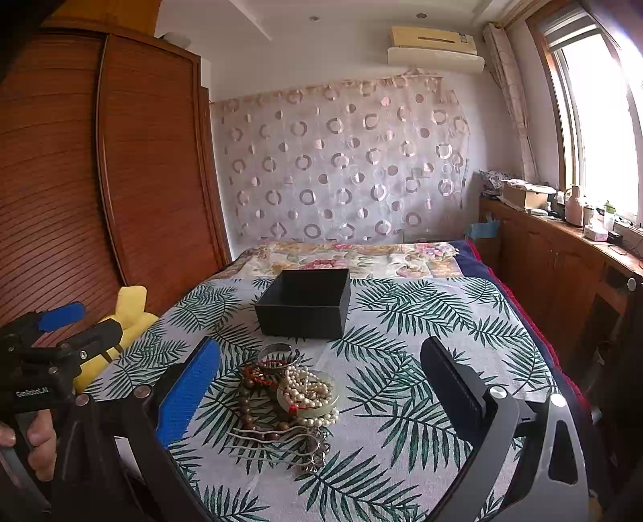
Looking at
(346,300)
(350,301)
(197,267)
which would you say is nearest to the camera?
(346,300)

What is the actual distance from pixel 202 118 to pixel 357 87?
1338 millimetres

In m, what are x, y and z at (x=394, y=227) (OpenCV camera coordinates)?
(0.668, -0.394, 2.145)

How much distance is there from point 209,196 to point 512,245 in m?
2.064

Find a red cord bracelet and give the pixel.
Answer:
[257,374]

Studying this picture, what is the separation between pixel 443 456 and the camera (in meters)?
0.160

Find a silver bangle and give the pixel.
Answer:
[275,353]

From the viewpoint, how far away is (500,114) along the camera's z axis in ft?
4.854

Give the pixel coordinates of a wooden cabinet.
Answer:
[563, 261]

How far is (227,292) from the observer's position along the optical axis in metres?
0.530

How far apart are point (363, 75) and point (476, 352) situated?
2.289 meters

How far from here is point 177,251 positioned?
3.674 ft

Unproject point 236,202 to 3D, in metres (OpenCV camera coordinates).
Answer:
(-0.836, -0.676, 2.310)

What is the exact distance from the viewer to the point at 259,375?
0.275 meters

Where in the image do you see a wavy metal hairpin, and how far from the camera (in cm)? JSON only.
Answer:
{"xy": [281, 442], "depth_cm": 20.3}

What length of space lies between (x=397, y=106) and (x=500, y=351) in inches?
83.95

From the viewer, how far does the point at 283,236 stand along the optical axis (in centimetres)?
236.5

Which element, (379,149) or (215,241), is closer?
(215,241)

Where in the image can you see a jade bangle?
[310, 392]

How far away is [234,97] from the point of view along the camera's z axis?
6.178 ft

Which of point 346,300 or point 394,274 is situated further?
point 394,274

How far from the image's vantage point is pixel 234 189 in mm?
2257
